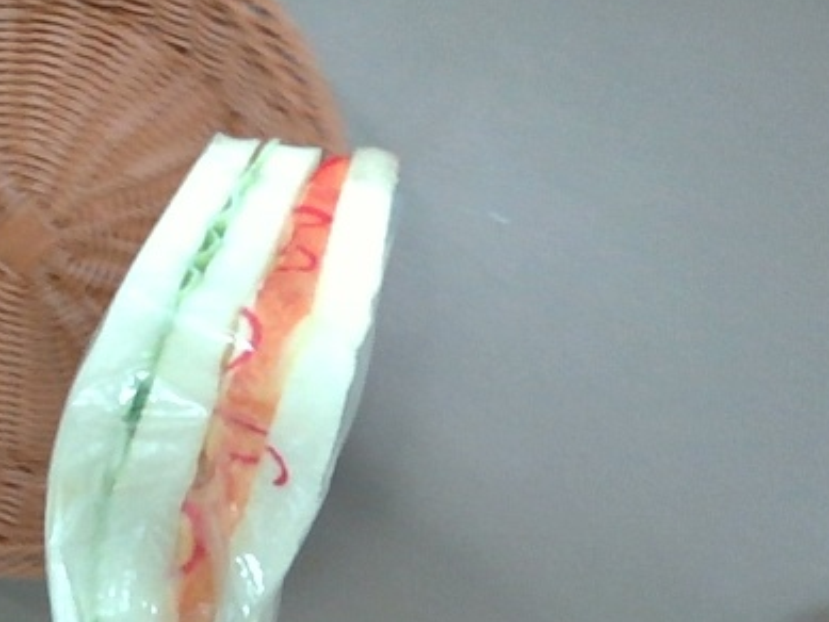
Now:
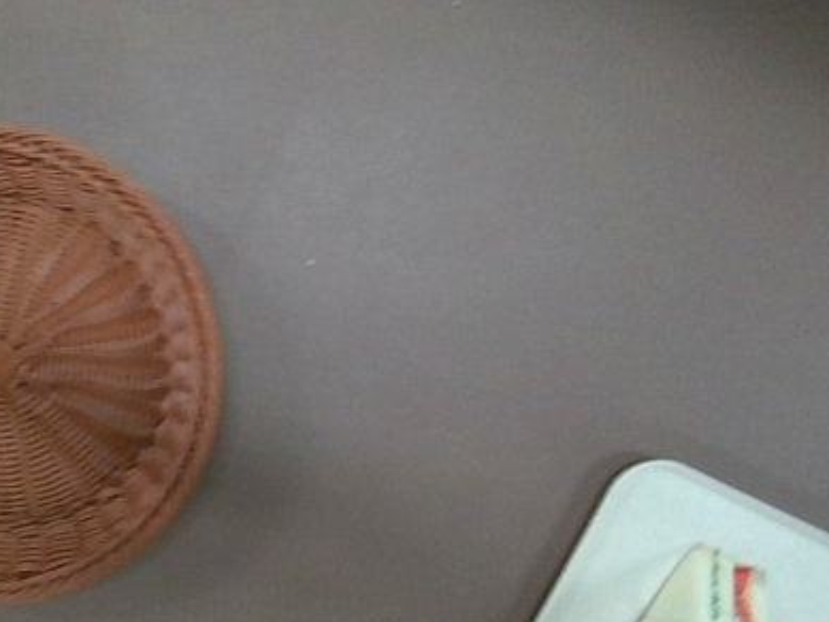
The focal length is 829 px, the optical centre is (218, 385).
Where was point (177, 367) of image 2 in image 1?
hidden
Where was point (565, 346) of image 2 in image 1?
[823, 433]
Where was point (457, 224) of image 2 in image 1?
[723, 219]
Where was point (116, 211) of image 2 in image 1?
[251, 63]
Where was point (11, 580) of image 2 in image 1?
out of view
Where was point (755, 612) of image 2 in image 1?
out of view
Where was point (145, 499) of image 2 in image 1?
hidden
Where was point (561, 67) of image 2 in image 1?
out of view
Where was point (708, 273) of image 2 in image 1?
out of view
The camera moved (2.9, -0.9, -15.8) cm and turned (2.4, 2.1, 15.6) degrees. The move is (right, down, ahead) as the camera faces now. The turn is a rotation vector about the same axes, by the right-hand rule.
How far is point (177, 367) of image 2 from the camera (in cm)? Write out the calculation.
In image 1: hidden, so can't triangulate
Depth by eye: about 51.9 cm
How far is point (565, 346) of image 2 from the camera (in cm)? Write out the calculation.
In image 1: (823, 433)
Lens distortion: small
With the camera's turn undone = (823, 433) rotated by (-2.4, -2.1, -15.6) degrees = (773, 309)
Shift in x = 773 - 565 = 208 px
Pixels from centre = 773 - 218 = 555 px
Depth = (focal length * move right - pixels from centre * move ahead) / shift = (829 * 2.9 - 555 * (-15.8)) / 208 = (2404.1 - (-8769)) / 208 = 11173.1 / 208 = 53.7 cm
